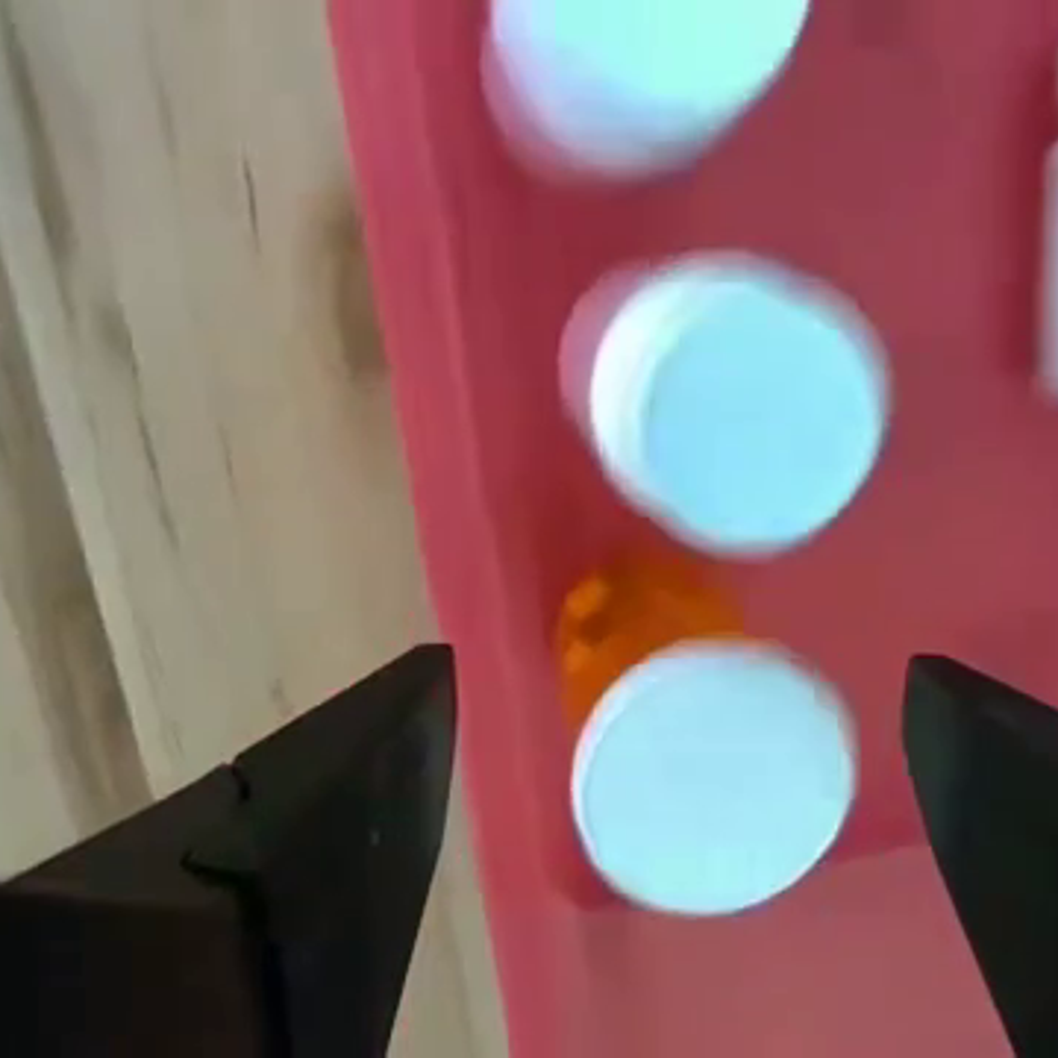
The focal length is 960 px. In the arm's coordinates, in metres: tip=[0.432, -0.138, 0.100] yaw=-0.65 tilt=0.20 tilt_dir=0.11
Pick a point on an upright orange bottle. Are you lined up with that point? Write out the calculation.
Upright orange bottle: pixel (712, 771)
Where the gripper would land: (591, 531)
Offset right in the picture ≈ 0.011 m
Offset up in the picture ≈ -0.024 m
Picture right, in the arm's axes = (cos(yaw), sin(yaw)) = (cos(-0.65), sin(-0.65)) = (0.796, -0.605)
Picture up, in the arm's axes = (-sin(yaw), cos(yaw)) = (0.605, 0.796)
Move = offset right · picture right + offset up · picture up = 0.011 · (0.796, -0.605) + (-0.024) · (0.605, 0.796) = (-0.006, -0.026) m
Target = tip + move = (0.432, -0.138) + (-0.006, -0.026) = (0.426, -0.164) m
Length of the move = √((-0.006)² + (-0.026)²) = 0.027 m
Lined up (within 0.02 m)? 0.027 ≥ 0.02, so no
